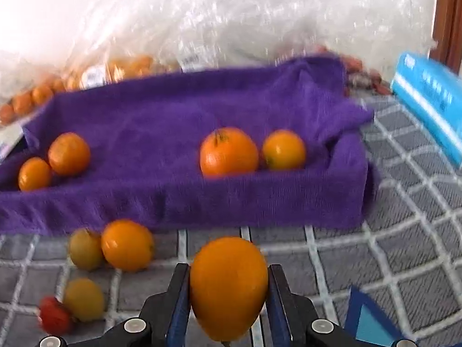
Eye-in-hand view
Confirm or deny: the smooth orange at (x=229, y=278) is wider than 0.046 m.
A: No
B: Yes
A
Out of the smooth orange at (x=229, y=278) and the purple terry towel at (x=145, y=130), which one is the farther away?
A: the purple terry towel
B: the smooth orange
A
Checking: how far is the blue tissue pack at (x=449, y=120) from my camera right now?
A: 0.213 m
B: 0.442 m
A
